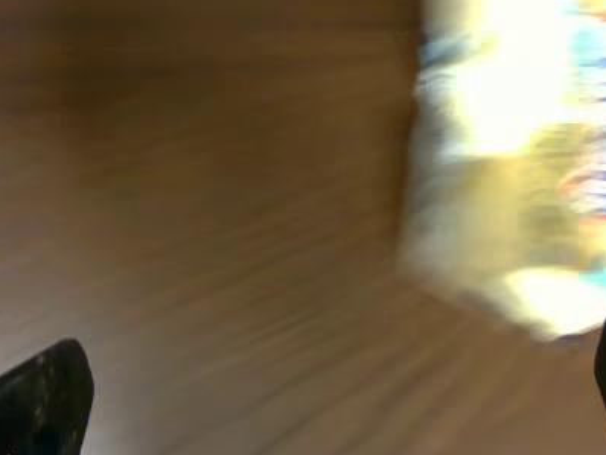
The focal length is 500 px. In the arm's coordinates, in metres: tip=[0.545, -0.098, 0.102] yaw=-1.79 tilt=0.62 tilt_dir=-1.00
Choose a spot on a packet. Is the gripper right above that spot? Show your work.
Packet: pixel (533, 197)
Spot straight below the gripper: (209, 281)
Error right in the picture ≈ 0.118 m
Error up in the picture ≈ 0.033 m
Picture right, in the arm's axes = (cos(yaw), sin(yaw)) = (cos(-1.79), sin(-1.79)) = (-0.217, -0.976)
Picture up, in the arm's axes = (-sin(yaw), cos(yaw)) = (0.976, -0.217)
Move = error right × picture right + error up × picture up = 0.118 × (-0.217, -0.976) + 0.033 × (0.976, -0.217) = (0.007, -0.122) m
Goal = tip + move = (0.545, -0.098) + (0.007, -0.122) = (0.552, -0.220) m
Length of the move = √(0.007² + (-0.122)²) = 0.122 m
Lined up (within 0.02 m)? 0.122 ≥ 0.02, so no
